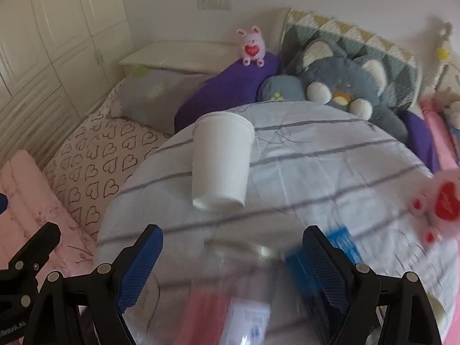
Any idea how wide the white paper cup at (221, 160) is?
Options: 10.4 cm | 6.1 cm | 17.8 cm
6.1 cm
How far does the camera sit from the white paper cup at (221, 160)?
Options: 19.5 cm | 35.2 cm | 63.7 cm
19.5 cm
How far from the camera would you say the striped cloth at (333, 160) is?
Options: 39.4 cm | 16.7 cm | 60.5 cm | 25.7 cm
25.7 cm
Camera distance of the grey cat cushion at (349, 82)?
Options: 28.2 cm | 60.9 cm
60.9 cm
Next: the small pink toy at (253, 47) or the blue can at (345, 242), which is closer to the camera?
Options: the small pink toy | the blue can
the blue can
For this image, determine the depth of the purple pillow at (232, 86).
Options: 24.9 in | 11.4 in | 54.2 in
24.9 in
